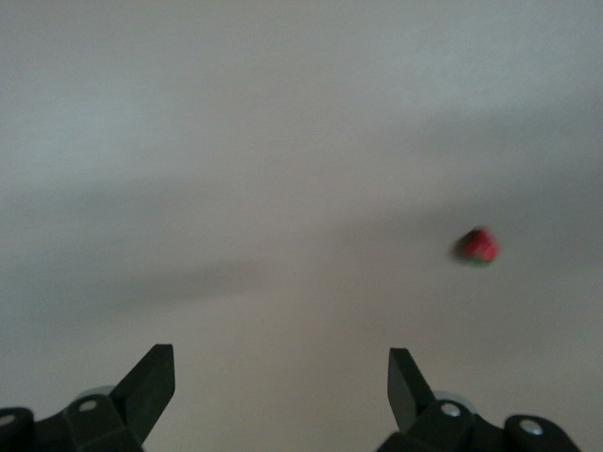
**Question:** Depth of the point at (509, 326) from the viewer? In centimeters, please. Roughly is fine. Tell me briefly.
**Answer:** It's about 40 centimeters away.

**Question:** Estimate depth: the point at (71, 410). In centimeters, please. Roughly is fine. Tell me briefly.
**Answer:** Maybe 10 centimeters.

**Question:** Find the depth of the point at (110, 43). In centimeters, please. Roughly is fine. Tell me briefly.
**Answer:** I'd estimate 32 centimeters.

